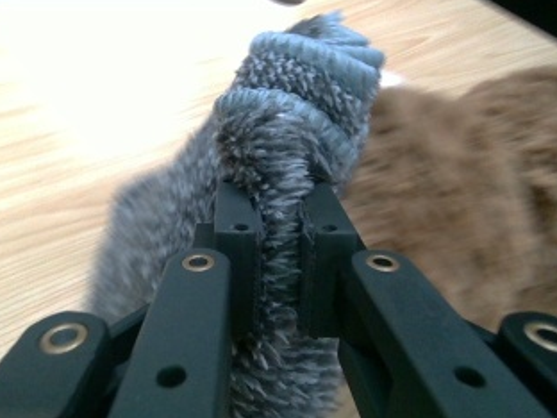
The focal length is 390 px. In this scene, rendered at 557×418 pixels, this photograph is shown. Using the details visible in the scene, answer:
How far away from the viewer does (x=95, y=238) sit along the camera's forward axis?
0.702ft

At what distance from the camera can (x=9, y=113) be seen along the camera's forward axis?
0.849ft

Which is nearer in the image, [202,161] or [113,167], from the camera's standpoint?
[202,161]

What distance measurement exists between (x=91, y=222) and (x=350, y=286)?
0.620ft

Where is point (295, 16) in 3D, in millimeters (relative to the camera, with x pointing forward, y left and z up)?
(413, -17, 203)

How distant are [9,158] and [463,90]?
15.05 inches

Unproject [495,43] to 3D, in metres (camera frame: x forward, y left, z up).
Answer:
(0.452, -0.240, 0.184)

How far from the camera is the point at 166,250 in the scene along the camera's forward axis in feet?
0.394

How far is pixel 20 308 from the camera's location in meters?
0.183

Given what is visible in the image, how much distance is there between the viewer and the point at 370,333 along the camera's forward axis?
69 millimetres

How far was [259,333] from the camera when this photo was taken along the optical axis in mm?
93

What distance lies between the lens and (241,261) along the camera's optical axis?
8.5 cm

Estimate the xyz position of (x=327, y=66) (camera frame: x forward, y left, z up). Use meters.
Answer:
(0.110, -0.013, 0.040)

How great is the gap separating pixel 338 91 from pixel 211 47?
0.280 m

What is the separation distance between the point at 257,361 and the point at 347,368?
0.077ft

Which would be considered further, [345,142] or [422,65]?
[422,65]

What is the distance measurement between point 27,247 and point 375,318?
207mm

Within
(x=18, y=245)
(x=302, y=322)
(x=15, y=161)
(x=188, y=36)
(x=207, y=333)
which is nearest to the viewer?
(x=207, y=333)

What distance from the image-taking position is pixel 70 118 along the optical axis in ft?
0.874

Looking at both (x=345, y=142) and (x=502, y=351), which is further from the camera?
(x=345, y=142)

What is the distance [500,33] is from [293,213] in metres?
0.495

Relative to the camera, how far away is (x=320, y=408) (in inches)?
3.76

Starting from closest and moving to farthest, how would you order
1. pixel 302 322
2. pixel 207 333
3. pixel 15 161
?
1. pixel 207 333
2. pixel 302 322
3. pixel 15 161
